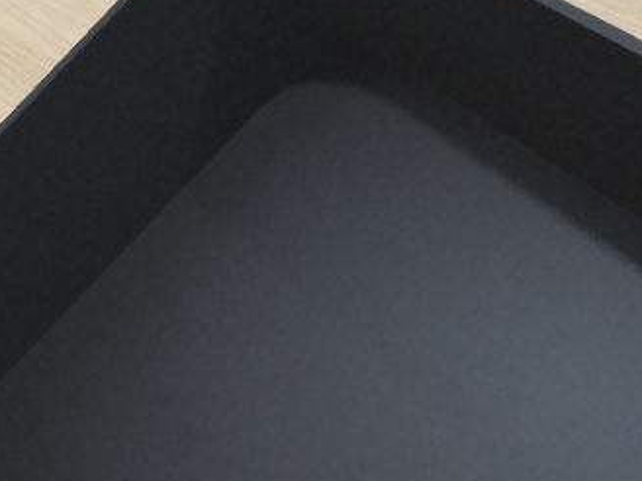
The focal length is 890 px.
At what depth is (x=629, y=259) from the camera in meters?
0.26

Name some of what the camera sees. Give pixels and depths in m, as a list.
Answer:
- bin (339, 374): 0.274 m

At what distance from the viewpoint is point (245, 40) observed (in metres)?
0.30

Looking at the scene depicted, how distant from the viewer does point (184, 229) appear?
0.31 metres

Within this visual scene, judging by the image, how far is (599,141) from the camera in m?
0.25

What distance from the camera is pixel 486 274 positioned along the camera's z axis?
274mm

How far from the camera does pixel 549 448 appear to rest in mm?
248

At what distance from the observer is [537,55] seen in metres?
0.23

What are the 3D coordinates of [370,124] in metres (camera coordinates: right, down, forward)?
(0.016, -0.039, 0.307)

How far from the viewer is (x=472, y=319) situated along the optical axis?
0.883 ft
